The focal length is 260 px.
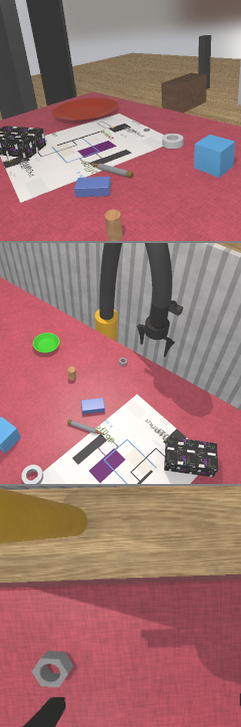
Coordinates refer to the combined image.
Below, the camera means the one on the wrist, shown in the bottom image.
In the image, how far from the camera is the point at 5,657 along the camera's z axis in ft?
0.85

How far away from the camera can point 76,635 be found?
0.24 m

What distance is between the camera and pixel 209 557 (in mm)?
778

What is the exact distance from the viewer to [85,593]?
229mm

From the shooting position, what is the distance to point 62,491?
2.620 feet

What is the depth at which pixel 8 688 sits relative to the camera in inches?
10.50

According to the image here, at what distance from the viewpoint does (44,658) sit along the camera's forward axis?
237 millimetres

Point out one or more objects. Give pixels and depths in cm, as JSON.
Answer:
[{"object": "nut", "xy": [47, 673], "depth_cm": 25.0}]

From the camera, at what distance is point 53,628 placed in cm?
24.3
